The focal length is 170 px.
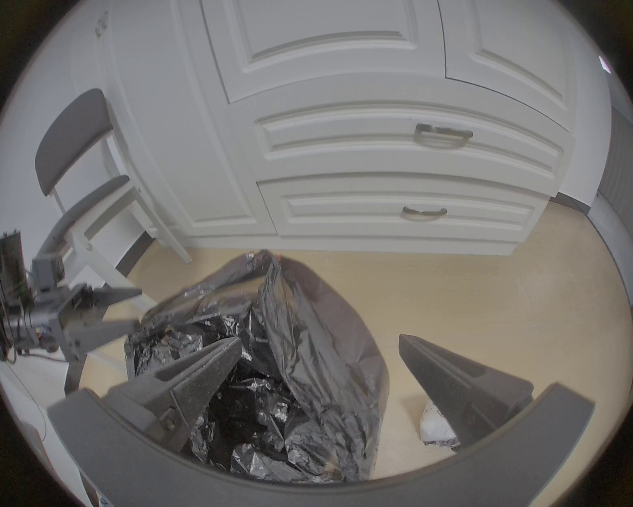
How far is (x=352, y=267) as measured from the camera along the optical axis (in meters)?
0.494

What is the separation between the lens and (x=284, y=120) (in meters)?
0.265

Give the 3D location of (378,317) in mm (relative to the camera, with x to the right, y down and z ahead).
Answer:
(147, 152, 383)

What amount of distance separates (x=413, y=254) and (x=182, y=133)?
72.0 centimetres

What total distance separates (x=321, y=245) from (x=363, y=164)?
28.0 cm

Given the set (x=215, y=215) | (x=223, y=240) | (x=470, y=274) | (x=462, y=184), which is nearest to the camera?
(x=462, y=184)

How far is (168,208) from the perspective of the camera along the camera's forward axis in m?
0.512

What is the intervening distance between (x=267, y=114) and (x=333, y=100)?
0.411 feet

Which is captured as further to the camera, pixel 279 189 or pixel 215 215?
pixel 215 215

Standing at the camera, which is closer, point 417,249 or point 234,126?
point 234,126

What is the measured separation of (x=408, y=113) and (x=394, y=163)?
9.8cm

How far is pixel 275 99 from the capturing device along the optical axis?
235 mm

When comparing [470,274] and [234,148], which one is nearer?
[234,148]

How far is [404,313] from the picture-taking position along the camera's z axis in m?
0.374

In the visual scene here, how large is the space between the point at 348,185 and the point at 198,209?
486mm

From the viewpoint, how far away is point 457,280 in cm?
39.8

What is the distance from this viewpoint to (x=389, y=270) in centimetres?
46.4

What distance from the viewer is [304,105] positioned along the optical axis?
0.787 ft

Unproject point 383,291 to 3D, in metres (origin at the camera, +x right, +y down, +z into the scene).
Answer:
(0.176, 0.099, 0.425)

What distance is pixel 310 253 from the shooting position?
55.5 cm

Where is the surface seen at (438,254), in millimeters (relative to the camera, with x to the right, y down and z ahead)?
(377, 2, 463)

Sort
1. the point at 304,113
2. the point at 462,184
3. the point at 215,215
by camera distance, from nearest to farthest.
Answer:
the point at 304,113
the point at 462,184
the point at 215,215

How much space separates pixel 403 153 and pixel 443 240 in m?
0.290
